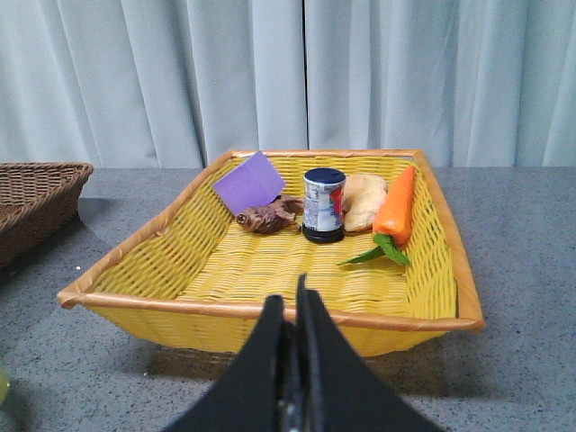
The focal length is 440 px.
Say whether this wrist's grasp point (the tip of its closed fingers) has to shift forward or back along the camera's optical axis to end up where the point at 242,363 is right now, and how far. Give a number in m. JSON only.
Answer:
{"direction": "back", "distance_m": 0.036}

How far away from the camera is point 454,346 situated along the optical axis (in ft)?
1.201

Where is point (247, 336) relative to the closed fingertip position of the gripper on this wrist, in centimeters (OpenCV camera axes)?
(-3.0, 6.0, 19.7)

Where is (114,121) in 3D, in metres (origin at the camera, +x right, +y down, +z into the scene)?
(-0.309, -0.153, 0.807)

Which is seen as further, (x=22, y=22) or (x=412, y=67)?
(x=22, y=22)

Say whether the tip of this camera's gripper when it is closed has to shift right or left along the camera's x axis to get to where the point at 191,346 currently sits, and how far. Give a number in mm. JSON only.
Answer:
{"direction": "left", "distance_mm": 75}

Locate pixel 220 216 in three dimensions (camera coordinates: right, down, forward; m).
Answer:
(-0.082, 0.014, 0.562)

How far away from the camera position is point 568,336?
0.370 m

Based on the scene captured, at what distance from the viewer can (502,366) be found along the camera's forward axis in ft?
1.125

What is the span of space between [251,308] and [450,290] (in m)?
0.145

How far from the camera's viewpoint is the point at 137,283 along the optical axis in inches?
15.31

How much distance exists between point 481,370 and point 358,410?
32.3cm

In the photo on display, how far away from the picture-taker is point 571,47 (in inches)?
25.56

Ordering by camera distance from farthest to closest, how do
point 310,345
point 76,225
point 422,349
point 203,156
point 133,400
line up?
point 203,156 → point 76,225 → point 422,349 → point 133,400 → point 310,345

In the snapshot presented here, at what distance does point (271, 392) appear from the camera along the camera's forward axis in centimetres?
7.1

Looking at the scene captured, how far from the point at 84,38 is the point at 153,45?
0.399 ft

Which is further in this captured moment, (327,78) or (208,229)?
(327,78)

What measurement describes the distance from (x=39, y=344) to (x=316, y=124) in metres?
0.520

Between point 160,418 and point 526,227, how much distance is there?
463mm

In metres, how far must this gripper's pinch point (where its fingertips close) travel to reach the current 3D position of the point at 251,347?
0.032

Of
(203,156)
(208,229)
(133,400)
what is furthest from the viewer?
(203,156)

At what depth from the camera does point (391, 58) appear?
2.247 ft

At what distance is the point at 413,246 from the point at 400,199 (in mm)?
70

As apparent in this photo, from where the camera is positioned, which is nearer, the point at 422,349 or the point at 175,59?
the point at 422,349

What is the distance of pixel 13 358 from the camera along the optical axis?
382mm

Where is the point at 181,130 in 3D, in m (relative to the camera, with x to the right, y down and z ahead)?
(-0.185, -0.135, 0.792)

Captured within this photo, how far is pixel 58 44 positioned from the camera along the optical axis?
756 millimetres
